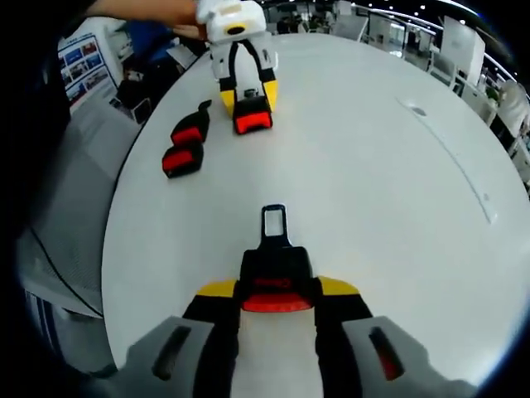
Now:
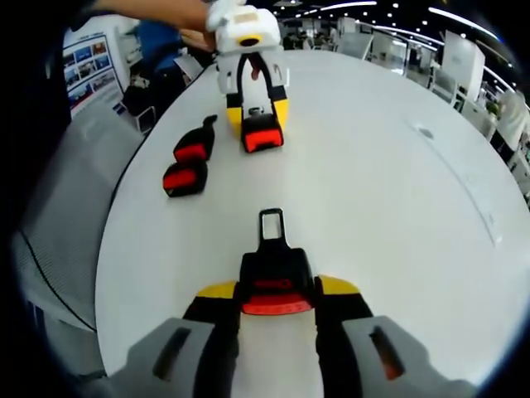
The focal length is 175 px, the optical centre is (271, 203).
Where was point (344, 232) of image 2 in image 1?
[333, 203]
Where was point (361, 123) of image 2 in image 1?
[352, 101]
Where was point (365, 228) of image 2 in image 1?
[353, 199]
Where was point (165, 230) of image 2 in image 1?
[165, 210]
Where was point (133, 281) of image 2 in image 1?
[137, 261]
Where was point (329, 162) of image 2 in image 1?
[318, 139]
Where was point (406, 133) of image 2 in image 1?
[398, 111]
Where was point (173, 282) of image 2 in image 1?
[174, 257]
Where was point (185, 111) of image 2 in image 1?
[180, 99]
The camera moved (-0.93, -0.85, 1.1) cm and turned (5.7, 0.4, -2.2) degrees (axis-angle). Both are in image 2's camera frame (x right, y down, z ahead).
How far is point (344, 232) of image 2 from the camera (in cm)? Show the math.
In image 1: (333, 203)
Lens distortion: too large to triangulate
Depth ~ 14.3 cm
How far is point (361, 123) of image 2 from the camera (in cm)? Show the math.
In image 1: (352, 101)
Lens distortion: too large to triangulate
Depth ~ 24.5 cm
